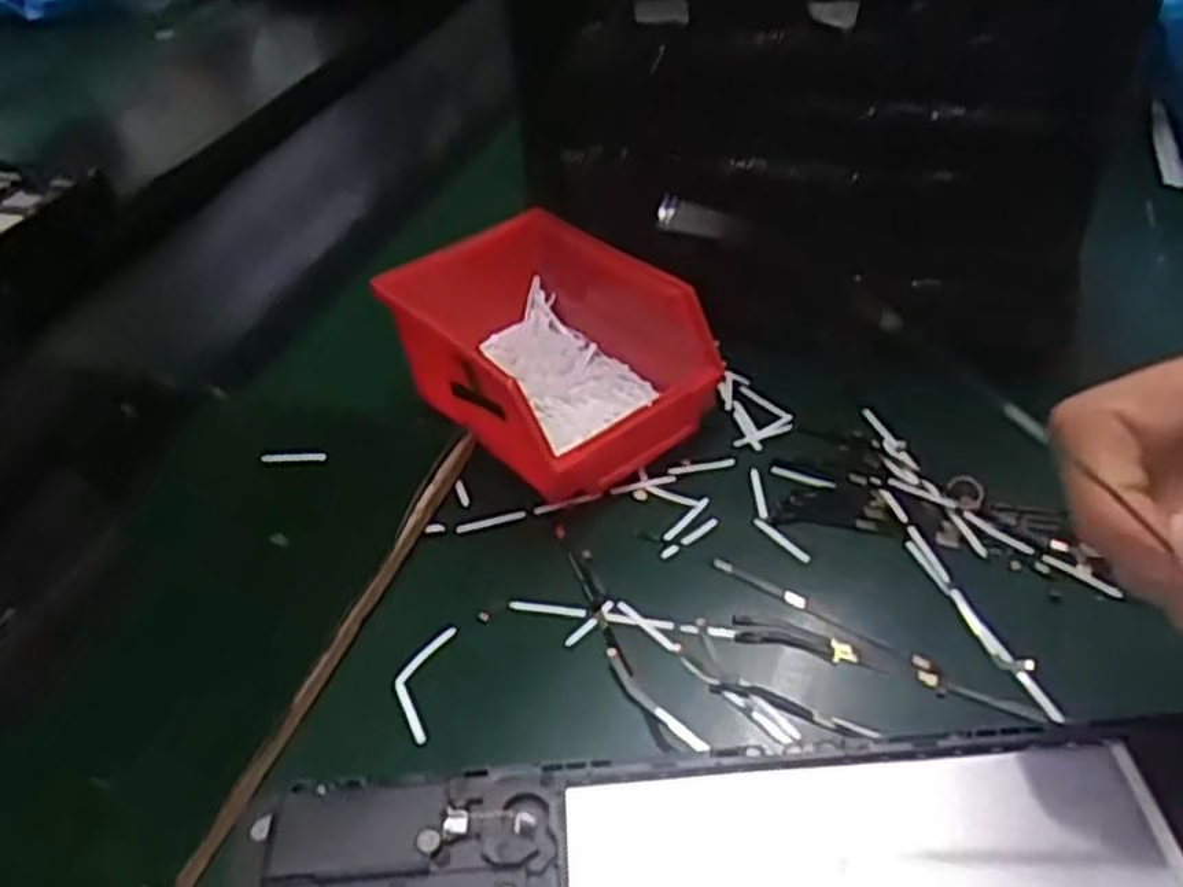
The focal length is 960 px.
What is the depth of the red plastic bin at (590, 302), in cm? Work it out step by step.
Endpoints: (432, 407), (694, 288)
Actual size ≈ 14.0 cm
Size in pixels = √((694 - 432)² + (407 - 288)²) = 288 px
Distance from the camera = focal length × actual size / size in pixels = 960 × 14.0 / 288 = 46.7 cm
